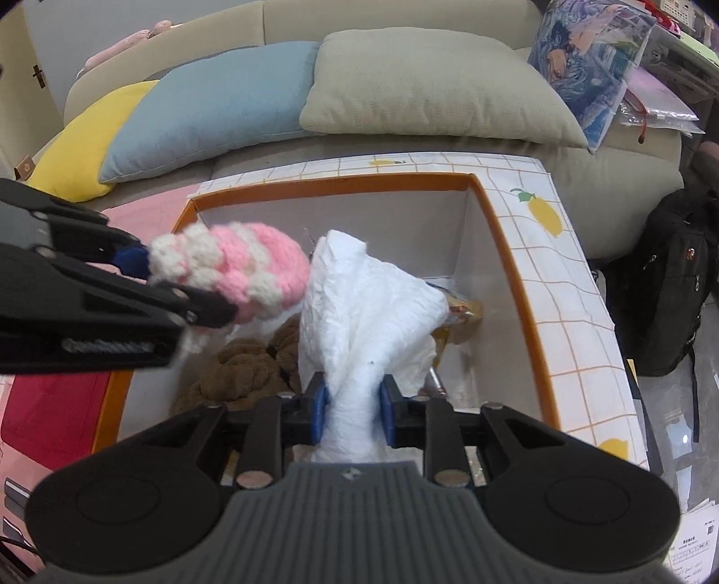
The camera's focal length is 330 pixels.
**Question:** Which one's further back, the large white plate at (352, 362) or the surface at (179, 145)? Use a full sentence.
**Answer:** I can't answer that: there isn't a large white plate in the photo.

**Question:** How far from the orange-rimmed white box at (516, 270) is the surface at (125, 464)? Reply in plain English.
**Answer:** Straight-line distance, the surface at (125, 464) to the orange-rimmed white box at (516, 270): 18.0 cm.

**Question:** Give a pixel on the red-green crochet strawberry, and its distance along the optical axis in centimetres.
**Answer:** I don't see the red-green crochet strawberry anywhere in the frame.

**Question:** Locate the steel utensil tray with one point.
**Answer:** This photo doesn't show any steel utensil tray.

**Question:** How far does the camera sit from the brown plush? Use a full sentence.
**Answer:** The distance from the camera to the brown plush comes out to 19.4 cm.

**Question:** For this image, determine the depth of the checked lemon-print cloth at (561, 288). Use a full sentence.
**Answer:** The picture puts the checked lemon-print cloth at (561, 288) at a depth of 29.2 cm.

